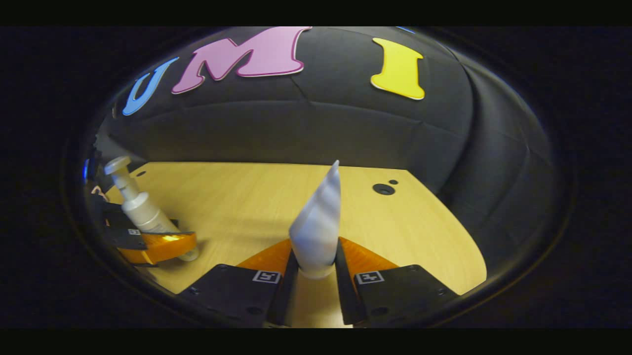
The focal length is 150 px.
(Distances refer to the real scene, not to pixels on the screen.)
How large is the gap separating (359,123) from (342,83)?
150 millimetres

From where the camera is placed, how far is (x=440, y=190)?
0.559 metres

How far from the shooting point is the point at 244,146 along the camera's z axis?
0.444m

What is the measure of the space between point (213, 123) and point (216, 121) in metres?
0.016

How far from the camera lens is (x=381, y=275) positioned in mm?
67

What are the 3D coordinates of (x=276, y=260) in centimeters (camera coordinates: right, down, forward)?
(-3.0, 6.0, 9.5)

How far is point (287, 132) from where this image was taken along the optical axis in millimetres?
411

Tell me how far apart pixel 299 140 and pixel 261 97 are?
7.79 inches

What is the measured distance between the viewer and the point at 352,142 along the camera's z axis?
0.433 meters

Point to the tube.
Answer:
[319,222]

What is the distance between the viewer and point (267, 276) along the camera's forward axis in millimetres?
68

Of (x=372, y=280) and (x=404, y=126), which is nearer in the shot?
(x=372, y=280)

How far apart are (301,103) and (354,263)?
1.372 ft

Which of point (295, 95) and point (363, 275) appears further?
point (295, 95)

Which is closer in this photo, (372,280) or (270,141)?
(372,280)

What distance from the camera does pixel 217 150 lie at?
449 millimetres

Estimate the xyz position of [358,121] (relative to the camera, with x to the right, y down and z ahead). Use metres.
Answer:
(0.122, -0.225, 0.380)

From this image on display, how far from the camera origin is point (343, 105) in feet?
1.133
